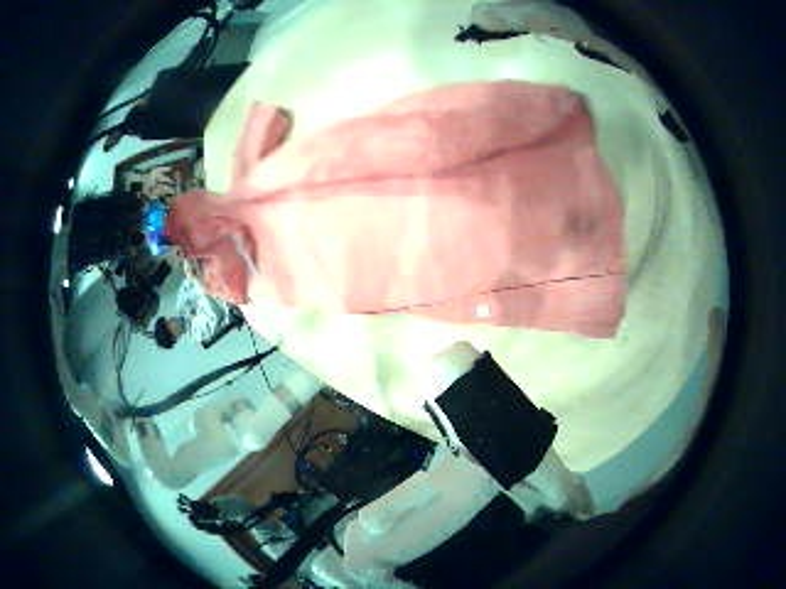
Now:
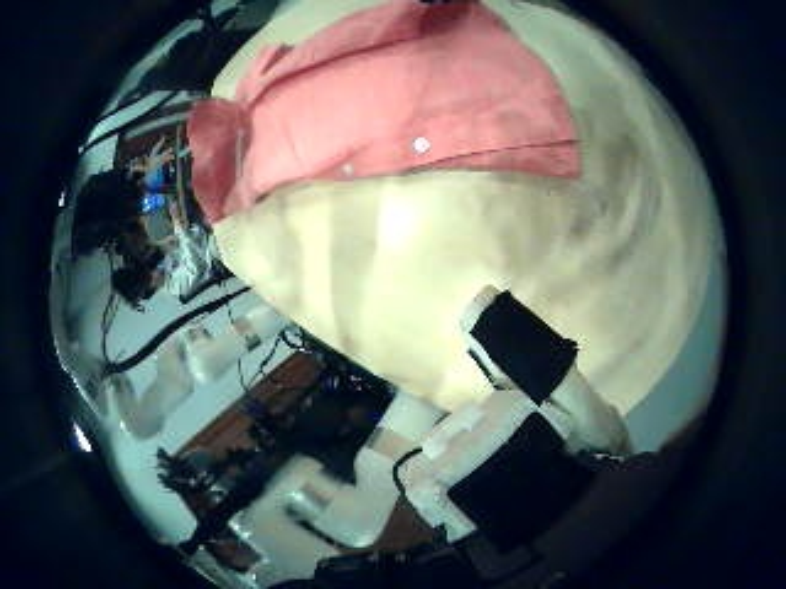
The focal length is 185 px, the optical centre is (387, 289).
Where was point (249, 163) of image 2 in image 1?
[272, 268]
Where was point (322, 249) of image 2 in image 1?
[367, 352]
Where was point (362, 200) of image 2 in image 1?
[410, 327]
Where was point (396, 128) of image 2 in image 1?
[456, 290]
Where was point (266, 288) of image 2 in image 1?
[302, 359]
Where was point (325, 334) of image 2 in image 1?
[369, 405]
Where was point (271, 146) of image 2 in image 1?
[298, 264]
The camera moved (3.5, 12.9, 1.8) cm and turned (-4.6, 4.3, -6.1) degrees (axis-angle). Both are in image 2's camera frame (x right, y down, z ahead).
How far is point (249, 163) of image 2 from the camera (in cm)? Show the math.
Match in image 1: (272, 268)
Lens distortion: too large to triangulate
Estimated depth ~ 20.6 cm
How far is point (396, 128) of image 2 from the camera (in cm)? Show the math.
Match in image 1: (456, 290)
Lens distortion: too large to triangulate
Estimated depth ~ 12.4 cm
